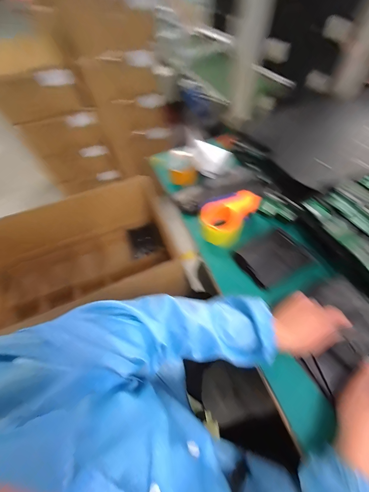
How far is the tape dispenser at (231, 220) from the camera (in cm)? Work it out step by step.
Opposite edges: (244, 190), (210, 243)
Real span ≈ 17.2 cm
Span in the image = √((244 - 210)² + (243 - 190)²) = 63 px
Focal length ≈ 210 px
Distance from the camera = focal length × real span / span in the image = 210 × 17.2 / 63 = 57.3 cm
